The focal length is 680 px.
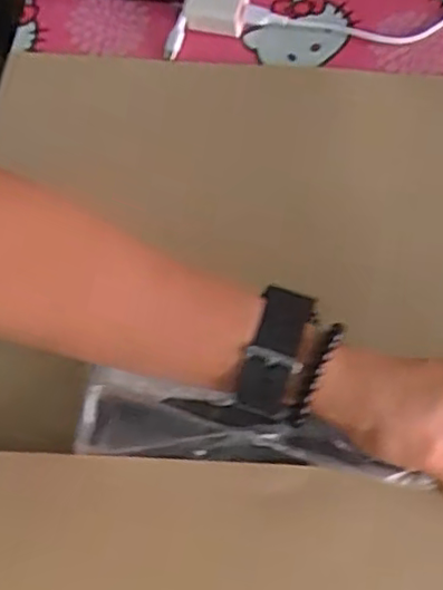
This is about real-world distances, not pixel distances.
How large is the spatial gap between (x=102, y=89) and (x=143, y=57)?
0.042m

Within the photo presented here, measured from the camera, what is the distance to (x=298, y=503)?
346 mm

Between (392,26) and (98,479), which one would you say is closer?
(98,479)

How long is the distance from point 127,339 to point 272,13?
324mm

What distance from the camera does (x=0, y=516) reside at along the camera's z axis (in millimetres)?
372

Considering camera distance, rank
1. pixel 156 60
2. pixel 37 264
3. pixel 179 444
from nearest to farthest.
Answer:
pixel 37 264, pixel 179 444, pixel 156 60

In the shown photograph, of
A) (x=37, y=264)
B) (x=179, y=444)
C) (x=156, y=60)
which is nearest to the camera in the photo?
(x=37, y=264)

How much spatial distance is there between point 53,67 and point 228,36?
0.135 meters

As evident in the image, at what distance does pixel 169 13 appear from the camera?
55.2 cm

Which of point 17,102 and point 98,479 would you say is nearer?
point 98,479

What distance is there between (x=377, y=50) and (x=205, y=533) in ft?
1.234

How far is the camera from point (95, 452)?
35.7 cm

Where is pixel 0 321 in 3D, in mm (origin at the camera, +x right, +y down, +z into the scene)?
(-99, 14, 332)

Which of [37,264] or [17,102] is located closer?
[37,264]

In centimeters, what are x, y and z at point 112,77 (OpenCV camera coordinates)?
(-8.1, -16.5, 56.1)

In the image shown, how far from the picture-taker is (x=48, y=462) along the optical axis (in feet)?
1.207

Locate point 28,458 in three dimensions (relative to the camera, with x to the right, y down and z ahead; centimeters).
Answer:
(-9.9, 8.7, 36.9)

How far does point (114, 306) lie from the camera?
1.051 feet

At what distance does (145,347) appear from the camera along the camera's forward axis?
330 millimetres

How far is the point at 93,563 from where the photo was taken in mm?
366

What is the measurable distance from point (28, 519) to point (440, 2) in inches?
18.74

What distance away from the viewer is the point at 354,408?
1.057 feet

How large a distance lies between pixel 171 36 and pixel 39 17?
0.366 ft
